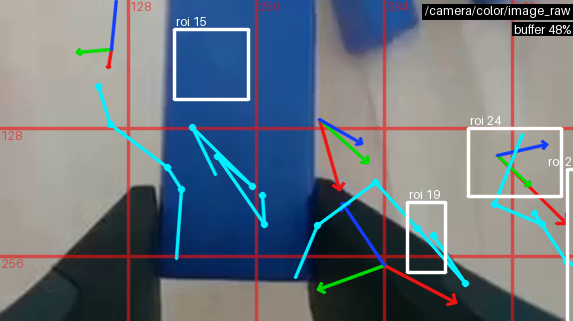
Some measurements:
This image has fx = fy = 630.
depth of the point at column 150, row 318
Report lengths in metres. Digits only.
0.085
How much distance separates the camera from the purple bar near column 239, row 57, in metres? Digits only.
0.100
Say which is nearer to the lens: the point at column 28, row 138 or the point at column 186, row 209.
point at column 186, row 209
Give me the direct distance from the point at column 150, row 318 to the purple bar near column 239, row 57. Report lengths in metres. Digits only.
0.042
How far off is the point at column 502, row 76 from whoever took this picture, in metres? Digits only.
0.209
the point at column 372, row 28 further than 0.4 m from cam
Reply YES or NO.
NO
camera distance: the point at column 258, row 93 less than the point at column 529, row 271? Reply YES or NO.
YES
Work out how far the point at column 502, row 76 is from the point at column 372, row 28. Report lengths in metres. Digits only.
0.051
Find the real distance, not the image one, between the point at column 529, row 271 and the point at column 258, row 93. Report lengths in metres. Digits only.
0.136
